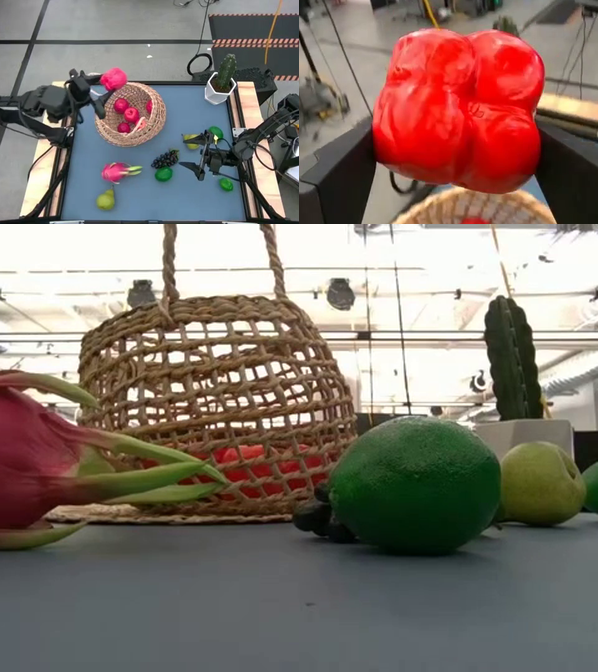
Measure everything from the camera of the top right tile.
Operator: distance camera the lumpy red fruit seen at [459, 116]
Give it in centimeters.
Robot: Its depth is about 8.5 cm.
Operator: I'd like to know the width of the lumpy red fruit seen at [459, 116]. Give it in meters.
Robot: Close to 0.057 m.
